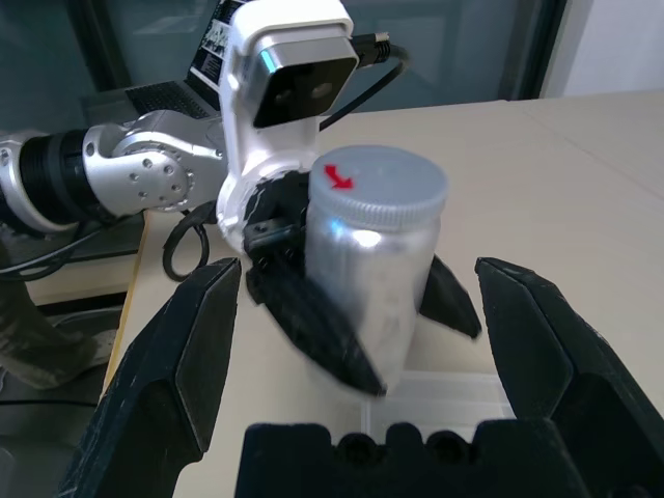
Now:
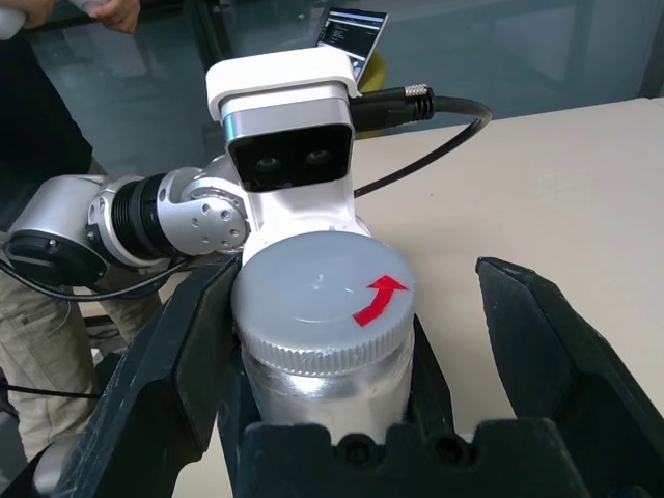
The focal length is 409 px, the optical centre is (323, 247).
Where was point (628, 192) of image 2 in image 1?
[498, 172]
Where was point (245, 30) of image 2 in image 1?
[124, 1]
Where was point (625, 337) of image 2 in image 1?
hidden
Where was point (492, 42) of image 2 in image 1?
hidden
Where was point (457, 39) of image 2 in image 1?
hidden
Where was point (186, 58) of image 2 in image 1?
[51, 24]
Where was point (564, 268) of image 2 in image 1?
[456, 234]
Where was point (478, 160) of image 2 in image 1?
[375, 144]
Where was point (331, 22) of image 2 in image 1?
[225, 1]
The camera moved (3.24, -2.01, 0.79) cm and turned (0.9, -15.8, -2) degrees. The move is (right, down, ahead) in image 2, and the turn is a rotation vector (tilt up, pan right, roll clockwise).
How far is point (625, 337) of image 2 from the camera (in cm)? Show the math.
Same point in image 1: hidden, so can't triangulate
Depth ≈ 30.0 cm
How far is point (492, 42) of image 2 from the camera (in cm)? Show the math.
Same point in image 1: hidden, so can't triangulate
Depth ≈ 112.5 cm
